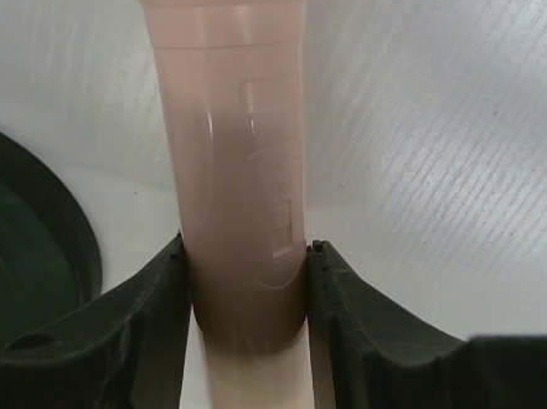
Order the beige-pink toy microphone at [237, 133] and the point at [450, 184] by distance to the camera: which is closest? The beige-pink toy microphone at [237, 133]
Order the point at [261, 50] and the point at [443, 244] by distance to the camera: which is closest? The point at [261, 50]
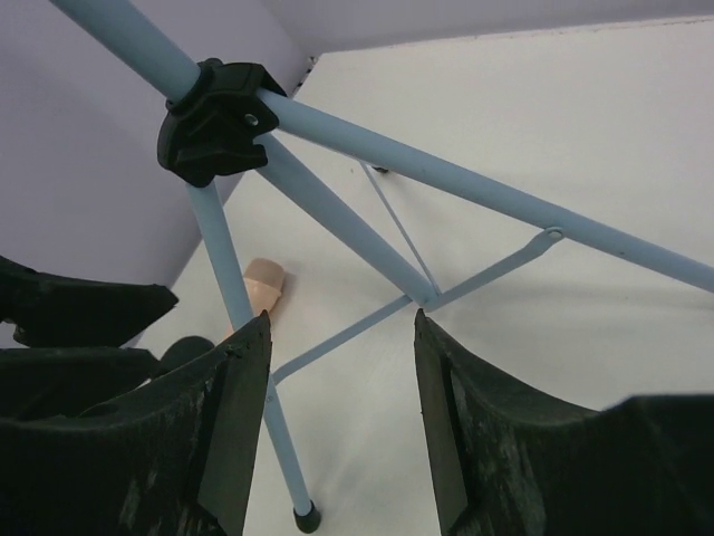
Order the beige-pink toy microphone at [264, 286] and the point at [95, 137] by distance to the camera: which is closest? The beige-pink toy microphone at [264, 286]
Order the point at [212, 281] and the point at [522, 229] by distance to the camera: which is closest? The point at [522, 229]
